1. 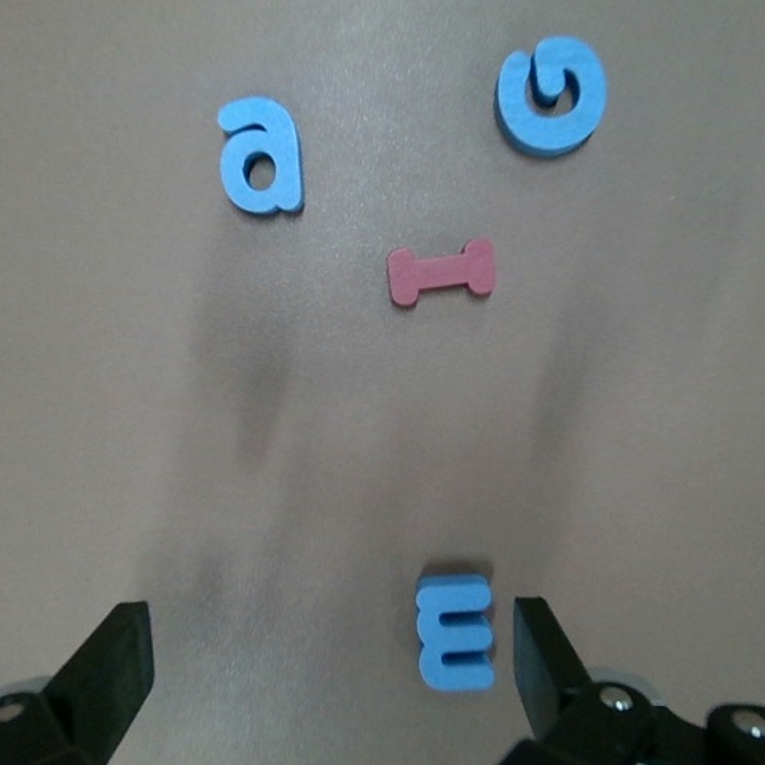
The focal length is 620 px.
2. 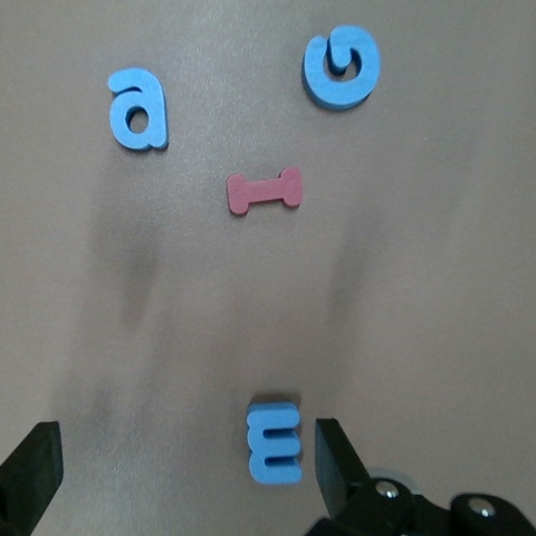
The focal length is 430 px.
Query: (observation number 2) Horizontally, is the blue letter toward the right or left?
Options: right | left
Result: left
